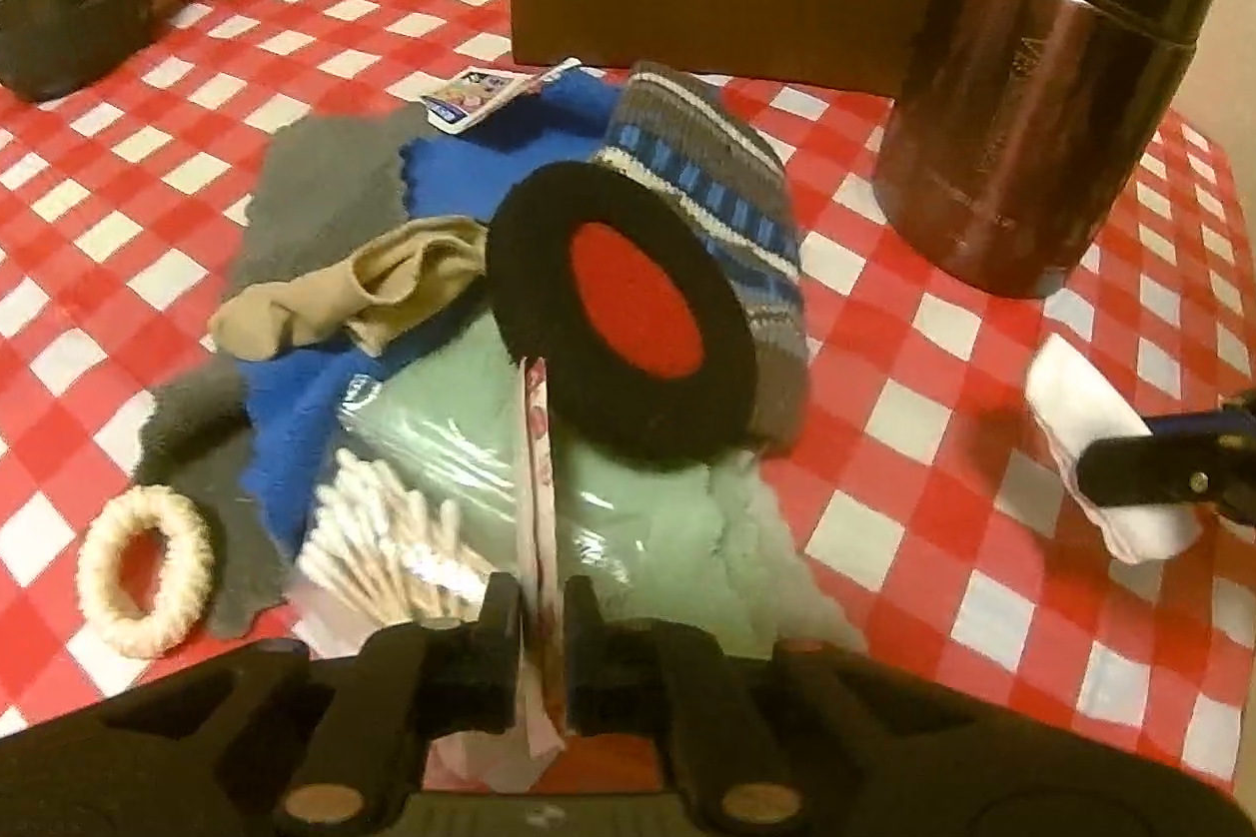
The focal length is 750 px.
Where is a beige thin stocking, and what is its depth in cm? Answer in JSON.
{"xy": [356, 287], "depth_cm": 18.5}
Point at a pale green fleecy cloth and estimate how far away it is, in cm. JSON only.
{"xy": [666, 534], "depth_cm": 19.0}
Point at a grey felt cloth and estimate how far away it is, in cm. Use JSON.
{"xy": [325, 196], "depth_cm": 29.9}
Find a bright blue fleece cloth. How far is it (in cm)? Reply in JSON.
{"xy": [305, 416], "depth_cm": 19.8}
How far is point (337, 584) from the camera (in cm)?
17.8
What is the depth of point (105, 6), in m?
0.349
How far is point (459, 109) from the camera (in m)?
0.332
